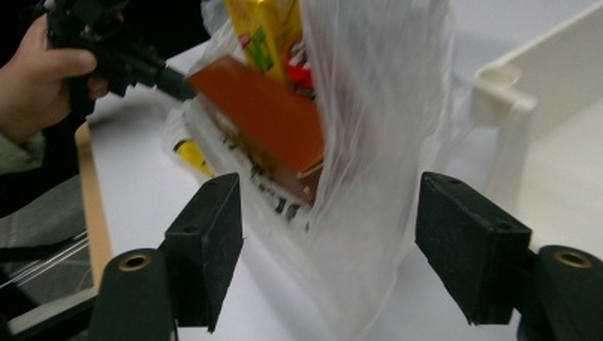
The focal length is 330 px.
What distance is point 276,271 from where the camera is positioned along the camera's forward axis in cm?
20.2

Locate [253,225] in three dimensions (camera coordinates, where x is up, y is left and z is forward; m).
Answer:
(-0.039, 0.034, 0.229)

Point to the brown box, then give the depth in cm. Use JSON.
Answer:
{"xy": [262, 117], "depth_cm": 22.6}

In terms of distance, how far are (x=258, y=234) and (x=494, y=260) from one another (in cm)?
17.3

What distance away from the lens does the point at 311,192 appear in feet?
0.619

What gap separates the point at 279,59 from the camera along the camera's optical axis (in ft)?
0.850

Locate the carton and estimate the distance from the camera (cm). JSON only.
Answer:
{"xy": [265, 27], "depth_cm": 24.5}

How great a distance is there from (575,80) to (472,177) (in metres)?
0.082

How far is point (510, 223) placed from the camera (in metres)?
0.070

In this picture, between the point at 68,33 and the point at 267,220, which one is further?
the point at 68,33

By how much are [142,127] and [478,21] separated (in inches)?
15.09

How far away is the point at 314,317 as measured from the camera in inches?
6.97

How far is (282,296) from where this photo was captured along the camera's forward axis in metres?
0.190

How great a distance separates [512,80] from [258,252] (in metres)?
0.172

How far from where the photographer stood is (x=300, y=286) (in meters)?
0.192

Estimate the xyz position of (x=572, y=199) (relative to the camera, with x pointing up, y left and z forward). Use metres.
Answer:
(-0.017, -0.157, 0.186)

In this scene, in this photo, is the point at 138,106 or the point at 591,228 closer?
the point at 591,228

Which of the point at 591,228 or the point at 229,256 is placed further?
the point at 591,228

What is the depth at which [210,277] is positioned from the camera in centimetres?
7.0
